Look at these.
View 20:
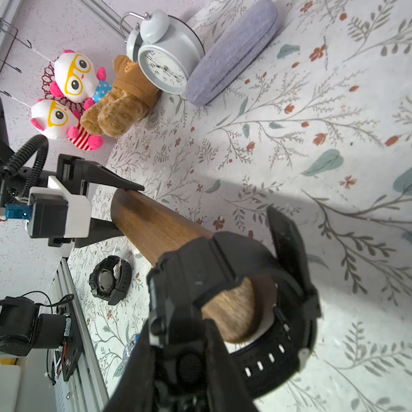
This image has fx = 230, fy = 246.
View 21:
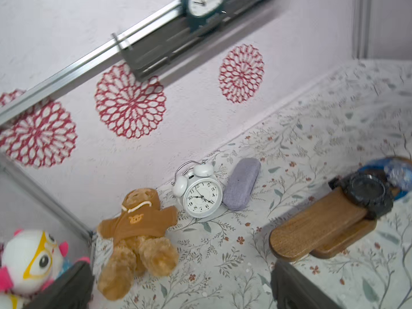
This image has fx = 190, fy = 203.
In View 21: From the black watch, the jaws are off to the left as seen in the photo.
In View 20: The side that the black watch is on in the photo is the left.
